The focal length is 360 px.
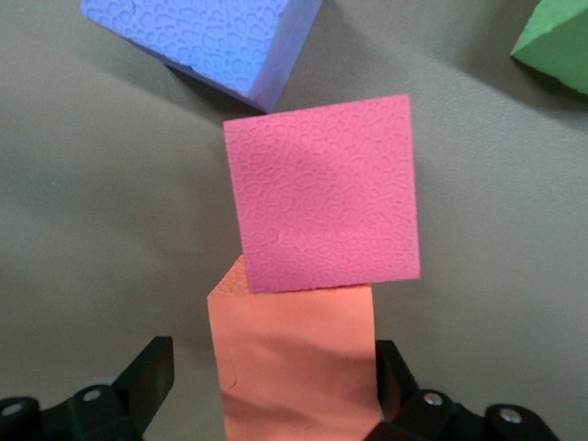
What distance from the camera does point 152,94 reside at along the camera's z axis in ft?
0.552

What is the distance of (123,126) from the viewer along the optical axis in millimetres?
172

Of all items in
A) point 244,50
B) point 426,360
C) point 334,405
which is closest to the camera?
point 244,50

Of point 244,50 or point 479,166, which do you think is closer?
point 244,50

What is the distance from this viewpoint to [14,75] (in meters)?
0.171

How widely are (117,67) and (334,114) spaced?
0.120 m

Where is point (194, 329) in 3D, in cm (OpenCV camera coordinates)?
(-5.5, 5.6, 19.1)

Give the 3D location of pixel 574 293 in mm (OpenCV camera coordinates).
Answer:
(137, 34, 174)

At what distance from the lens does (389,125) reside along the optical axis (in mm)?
108

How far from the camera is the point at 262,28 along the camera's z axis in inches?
4.15

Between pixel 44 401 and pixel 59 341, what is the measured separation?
4.1 centimetres

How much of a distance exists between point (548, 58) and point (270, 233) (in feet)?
0.437

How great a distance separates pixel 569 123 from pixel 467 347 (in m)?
0.117

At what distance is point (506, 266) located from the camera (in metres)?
0.174

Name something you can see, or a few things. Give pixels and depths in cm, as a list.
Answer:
- orange block [292,363]: 12.8 cm

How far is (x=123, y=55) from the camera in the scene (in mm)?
166

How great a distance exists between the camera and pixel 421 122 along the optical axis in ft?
0.535

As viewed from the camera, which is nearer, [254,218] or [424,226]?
[254,218]
